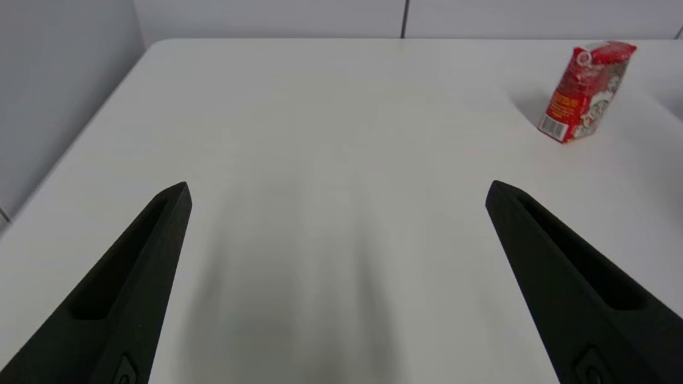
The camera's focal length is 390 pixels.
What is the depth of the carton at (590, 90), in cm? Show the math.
True size ≈ 5.4 cm
Endpoints: (561, 76), (611, 100)
Size in pixels = sqrt((611 - 561)^2 + (100 - 76)^2) = 55 px
Distance = focal length * true size / size in pixels = 390 * 5.4 / 55 = 38.3 cm
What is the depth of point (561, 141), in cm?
38.8
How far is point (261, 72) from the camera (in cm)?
51.3
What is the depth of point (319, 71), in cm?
51.3
